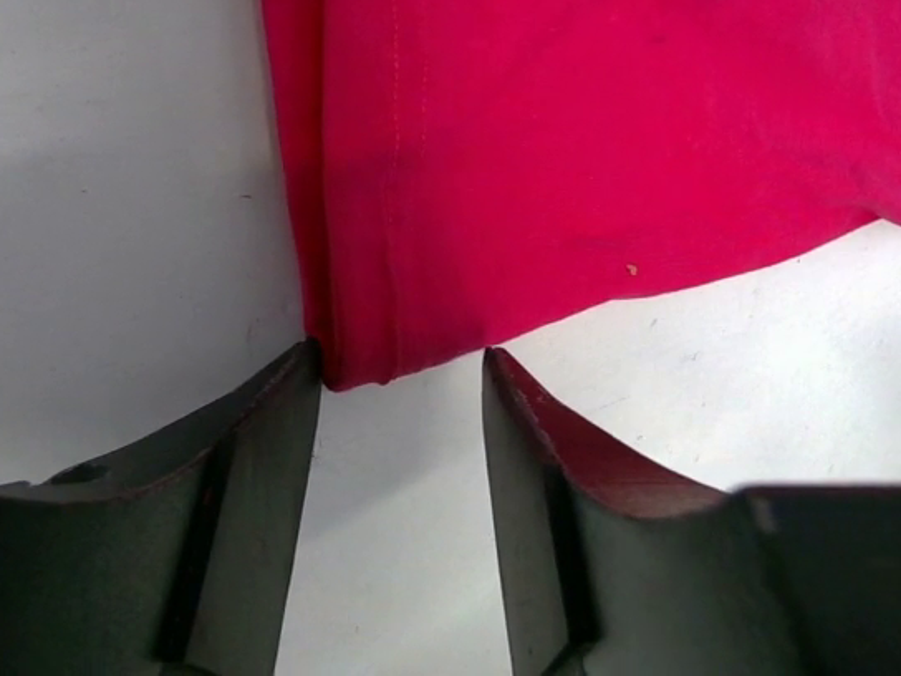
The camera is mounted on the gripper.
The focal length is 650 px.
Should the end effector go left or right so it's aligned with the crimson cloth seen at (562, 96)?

right

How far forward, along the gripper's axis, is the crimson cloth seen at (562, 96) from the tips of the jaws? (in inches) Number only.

2.1

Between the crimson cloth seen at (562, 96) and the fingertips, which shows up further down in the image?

the fingertips

